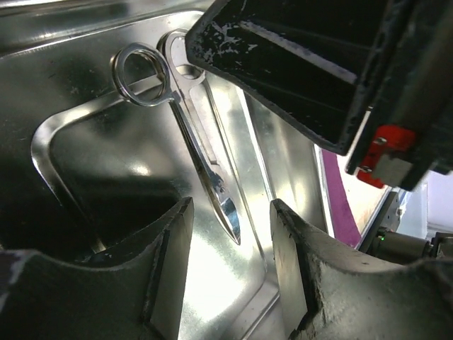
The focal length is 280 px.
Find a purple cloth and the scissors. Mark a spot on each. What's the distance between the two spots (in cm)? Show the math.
Purple cloth: at (345, 227), depth ≈ 30.8 cm
Scissors: at (175, 88), depth ≈ 13.8 cm
Offset in the image plane ≈ 18.8 cm
Depth offset = 30.8 - 13.8 = 17.0 cm
Straight-line distance = sqrt(offset in the image plane^2 + depth offset^2) = sqrt(18.8^2 + 17.0^2) = 25.3 cm
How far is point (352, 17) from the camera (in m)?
0.071
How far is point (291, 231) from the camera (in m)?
0.097
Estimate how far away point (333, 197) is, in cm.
28.6
